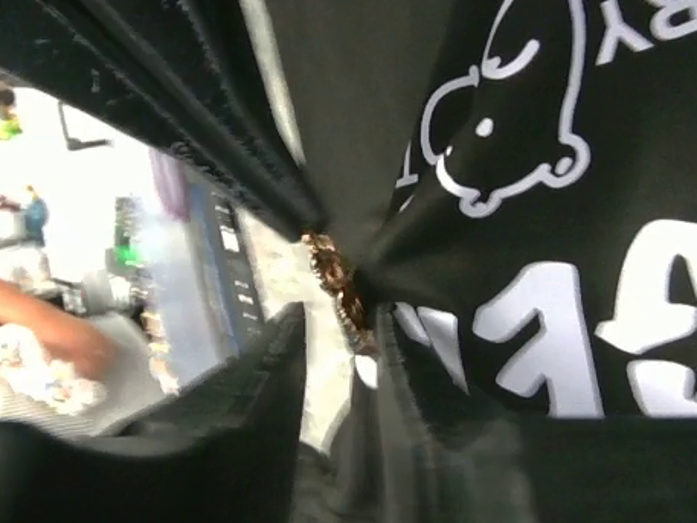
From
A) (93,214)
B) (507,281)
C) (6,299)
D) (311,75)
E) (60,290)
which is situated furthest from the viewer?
(93,214)

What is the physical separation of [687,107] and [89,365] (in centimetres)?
106.1

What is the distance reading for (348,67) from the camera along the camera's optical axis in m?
0.239

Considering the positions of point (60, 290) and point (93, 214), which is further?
point (93, 214)

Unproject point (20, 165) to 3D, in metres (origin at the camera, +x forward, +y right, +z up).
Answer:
(2.501, -1.367, 0.401)

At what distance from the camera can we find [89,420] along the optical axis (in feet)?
3.268

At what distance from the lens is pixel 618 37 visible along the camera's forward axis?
122mm

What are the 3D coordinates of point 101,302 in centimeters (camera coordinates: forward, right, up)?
(116.0, -47.4, -7.9)

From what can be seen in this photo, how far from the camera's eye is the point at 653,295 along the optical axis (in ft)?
0.419

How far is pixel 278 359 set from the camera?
12.2 centimetres

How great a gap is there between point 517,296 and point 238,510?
83 millimetres

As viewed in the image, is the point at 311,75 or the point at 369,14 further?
the point at 311,75

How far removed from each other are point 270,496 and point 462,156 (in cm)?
8.7

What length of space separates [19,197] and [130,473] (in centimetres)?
277.0

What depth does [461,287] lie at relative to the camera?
0.480ft

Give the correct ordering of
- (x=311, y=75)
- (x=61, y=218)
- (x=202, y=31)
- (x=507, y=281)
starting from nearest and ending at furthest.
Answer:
(x=202, y=31) → (x=507, y=281) → (x=311, y=75) → (x=61, y=218)

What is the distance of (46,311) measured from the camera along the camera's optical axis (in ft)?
3.387

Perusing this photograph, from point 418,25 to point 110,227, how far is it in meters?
0.913

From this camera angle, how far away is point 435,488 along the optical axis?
0.070m

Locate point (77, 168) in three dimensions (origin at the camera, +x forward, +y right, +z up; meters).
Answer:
(1.467, -0.664, 0.228)

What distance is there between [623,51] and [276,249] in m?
0.272

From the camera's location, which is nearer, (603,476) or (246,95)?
(603,476)

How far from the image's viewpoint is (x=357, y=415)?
0.253 meters
